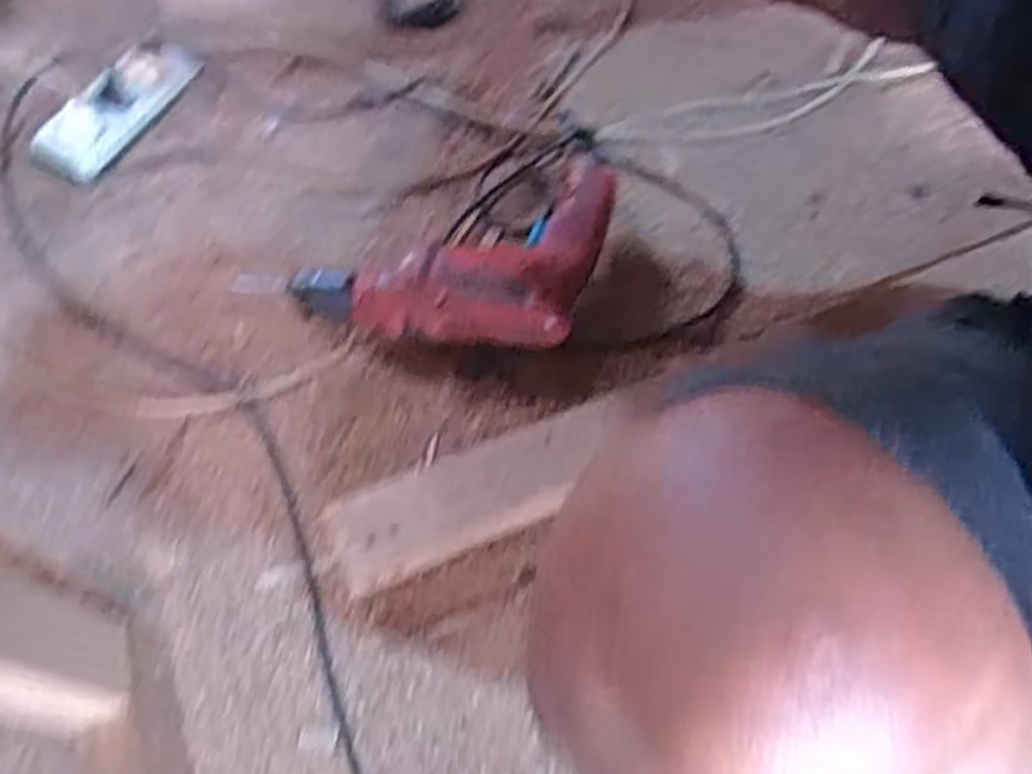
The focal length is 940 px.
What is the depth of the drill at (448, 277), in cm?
85.6
